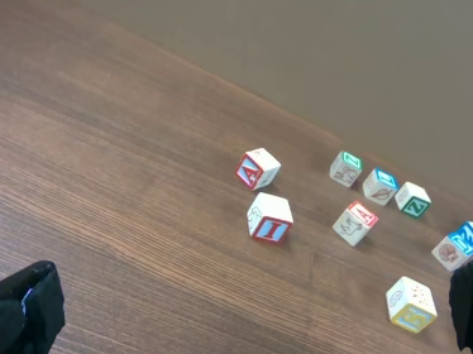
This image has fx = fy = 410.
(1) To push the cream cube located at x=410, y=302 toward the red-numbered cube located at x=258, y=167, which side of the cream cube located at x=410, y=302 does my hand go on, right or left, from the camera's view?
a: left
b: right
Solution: b
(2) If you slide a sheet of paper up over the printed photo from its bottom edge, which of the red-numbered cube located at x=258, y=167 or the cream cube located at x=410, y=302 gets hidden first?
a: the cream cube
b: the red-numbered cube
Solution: a
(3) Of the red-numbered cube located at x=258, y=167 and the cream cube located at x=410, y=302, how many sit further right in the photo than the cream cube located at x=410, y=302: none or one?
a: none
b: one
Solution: a
